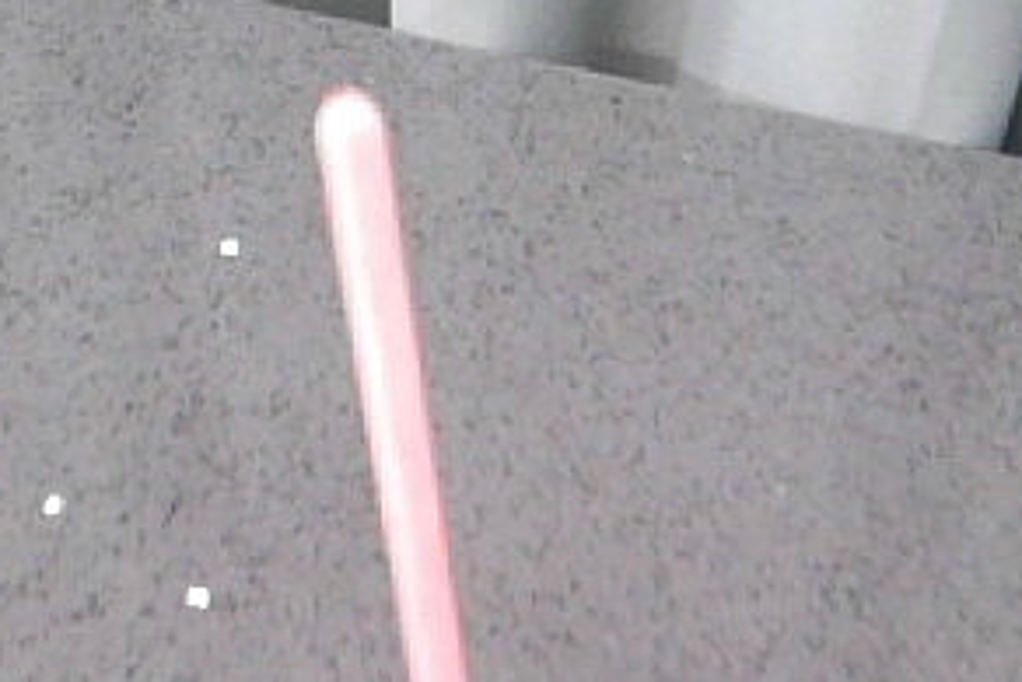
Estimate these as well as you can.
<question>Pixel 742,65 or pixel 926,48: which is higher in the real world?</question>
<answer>pixel 926,48</answer>
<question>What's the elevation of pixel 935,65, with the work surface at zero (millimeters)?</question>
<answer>24 mm</answer>
